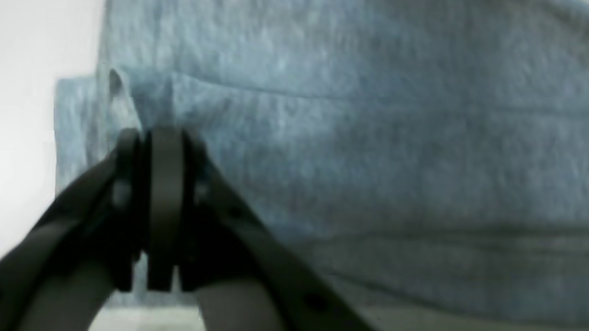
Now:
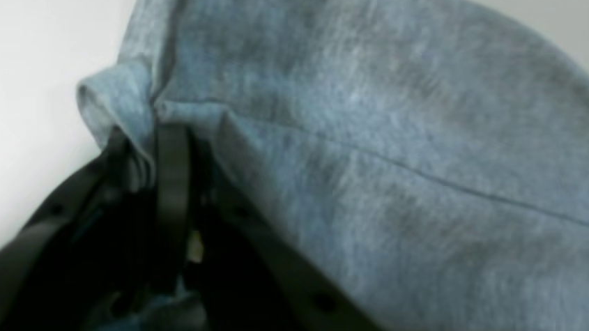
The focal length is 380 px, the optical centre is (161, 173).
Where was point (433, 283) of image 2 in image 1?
[234, 121]
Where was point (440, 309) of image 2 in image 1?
[247, 144]
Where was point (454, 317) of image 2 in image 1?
[263, 149]
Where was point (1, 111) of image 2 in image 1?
out of view
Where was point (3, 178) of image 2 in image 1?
out of view
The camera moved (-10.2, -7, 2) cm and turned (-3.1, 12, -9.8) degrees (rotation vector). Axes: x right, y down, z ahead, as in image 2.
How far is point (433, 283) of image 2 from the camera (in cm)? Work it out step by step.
Match in image 1: (234, 121)
Lens distortion: small
Corrected for the turn = (234, 121) rotated by (3.1, -12, 9.8) degrees = (164, 108)
Shift in x = 164 − 433 = -269 px
Pixels from centre = 164 − 161 = 3 px
Depth = (focal length × move right − pixels from centre × move ahead) / shift = (380 × (-10.2) − 3 × 2) / (-269) = (-3876 − 6) / (-269) = -3882 / (-269) = 14.4 cm
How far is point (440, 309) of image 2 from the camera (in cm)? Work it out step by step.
Match in image 1: (247, 144)
Lens distortion: small
Corrected for the turn = (247, 144) rotated by (3.1, -12, 9.8) degrees = (172, 132)
Shift in x = 172 − 440 = -268 px
Pixels from centre = 172 − 161 = 11 px
Depth = (focal length × move right − pixels from centre × move ahead) / shift = (380 × (-10.2) − 11 × 2) / (-268) = (-3876 − 22) / (-268) = -3898 / (-268) = 14.5 cm
